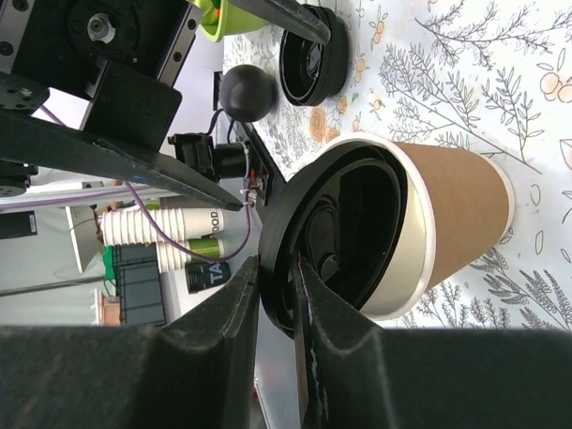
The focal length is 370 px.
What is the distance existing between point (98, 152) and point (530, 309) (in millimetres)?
237

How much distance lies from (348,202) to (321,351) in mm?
109

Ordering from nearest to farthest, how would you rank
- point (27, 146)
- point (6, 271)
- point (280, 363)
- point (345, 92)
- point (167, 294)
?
point (27, 146) → point (345, 92) → point (280, 363) → point (167, 294) → point (6, 271)

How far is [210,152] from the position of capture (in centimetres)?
60.9

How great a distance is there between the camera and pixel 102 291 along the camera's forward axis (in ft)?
9.781

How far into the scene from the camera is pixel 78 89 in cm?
19.2

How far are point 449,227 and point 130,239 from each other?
0.887m

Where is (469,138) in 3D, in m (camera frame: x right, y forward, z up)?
(0.111, 0.224, 0.046)

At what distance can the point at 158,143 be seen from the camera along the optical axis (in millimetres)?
227

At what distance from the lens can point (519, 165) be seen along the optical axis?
0.644ft

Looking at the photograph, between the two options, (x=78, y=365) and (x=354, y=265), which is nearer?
(x=78, y=365)

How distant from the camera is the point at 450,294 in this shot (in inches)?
9.95

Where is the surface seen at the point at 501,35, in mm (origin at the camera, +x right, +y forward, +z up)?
(115, 198, 96)

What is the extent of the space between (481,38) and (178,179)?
7.30 inches

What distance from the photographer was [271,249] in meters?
0.132

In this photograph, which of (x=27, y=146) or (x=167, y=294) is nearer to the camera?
(x=27, y=146)

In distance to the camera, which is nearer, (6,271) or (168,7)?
(168,7)

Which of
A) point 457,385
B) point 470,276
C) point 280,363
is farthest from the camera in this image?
point 280,363

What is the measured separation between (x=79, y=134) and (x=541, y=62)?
0.749 ft

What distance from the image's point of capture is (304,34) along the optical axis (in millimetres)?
174

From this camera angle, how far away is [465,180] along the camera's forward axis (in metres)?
0.173

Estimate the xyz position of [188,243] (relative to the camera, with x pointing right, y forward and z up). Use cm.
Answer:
(-26.5, 100.0, -7.9)

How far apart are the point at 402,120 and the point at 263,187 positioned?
0.350 metres
